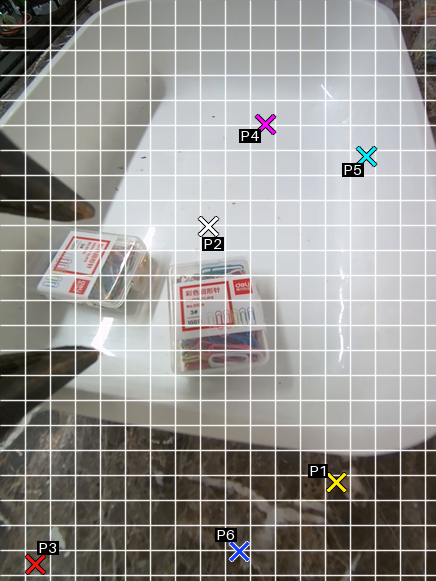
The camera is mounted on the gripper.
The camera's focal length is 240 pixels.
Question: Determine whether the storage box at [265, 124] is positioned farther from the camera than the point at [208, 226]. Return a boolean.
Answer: True

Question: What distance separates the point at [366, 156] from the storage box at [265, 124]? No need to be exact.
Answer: 106 mm

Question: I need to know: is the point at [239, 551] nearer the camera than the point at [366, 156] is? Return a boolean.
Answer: True

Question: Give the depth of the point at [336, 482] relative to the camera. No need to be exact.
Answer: 135 mm

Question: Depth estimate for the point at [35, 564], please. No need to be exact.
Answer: 130 mm

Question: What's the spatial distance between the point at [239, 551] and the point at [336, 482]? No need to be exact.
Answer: 57 mm

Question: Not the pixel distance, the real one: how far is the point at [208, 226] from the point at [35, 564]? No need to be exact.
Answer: 218 mm

